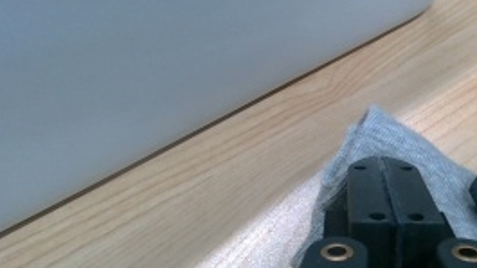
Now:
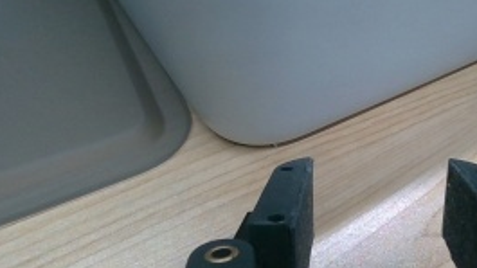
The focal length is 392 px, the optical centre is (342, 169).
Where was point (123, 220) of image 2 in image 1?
out of view
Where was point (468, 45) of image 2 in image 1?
[182, 107]
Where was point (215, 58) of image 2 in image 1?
out of view
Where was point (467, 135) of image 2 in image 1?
[161, 257]
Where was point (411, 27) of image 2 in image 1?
out of view
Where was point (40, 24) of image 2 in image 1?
out of view
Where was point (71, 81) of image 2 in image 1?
out of view
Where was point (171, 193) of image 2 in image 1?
out of view
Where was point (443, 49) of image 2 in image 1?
[123, 124]
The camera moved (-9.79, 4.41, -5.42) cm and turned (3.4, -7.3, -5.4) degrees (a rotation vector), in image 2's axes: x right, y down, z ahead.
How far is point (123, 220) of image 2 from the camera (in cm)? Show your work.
Same point in image 1: out of view, so can't triangulate
Depth ~ 13.4 cm
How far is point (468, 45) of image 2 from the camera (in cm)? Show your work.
Same point in image 1: (182, 107)
Lens distortion: small
Without the rotation = (182, 107) rotated by (-3.4, 7.3, 5.4) degrees = (244, 121)
Parallax in x = 244 - 468 = -224 px
Pixels from centre = 244 - 342 = -98 px
Depth = (focal length * move right - pixels from centre * move ahead) / parallax = (392 * (-9.79) - (-98) * (-5.42)) / (-224) = (-3837.68 - 531.16) / (-224) = -4368.84 / (-224) = 19.5 cm
